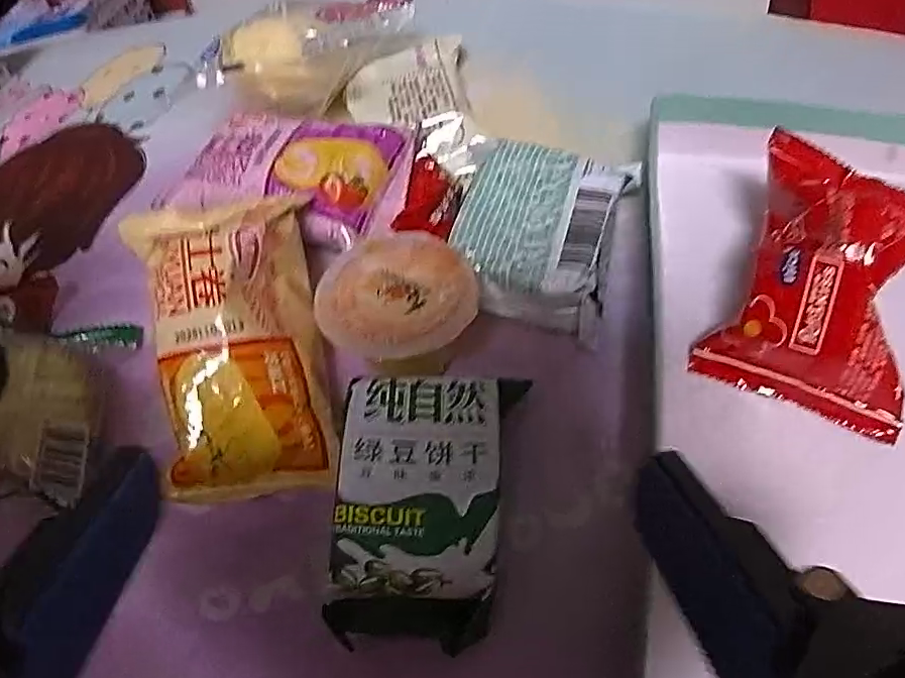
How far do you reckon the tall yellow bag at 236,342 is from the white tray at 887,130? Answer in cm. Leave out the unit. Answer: 26.7
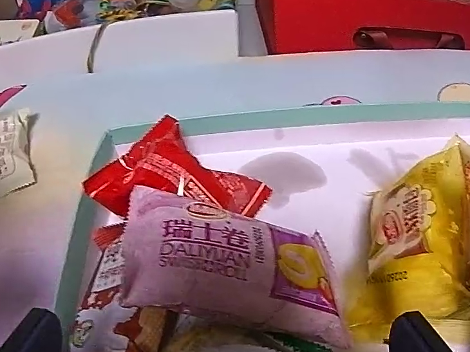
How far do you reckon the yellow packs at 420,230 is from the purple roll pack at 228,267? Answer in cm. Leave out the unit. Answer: 8.1
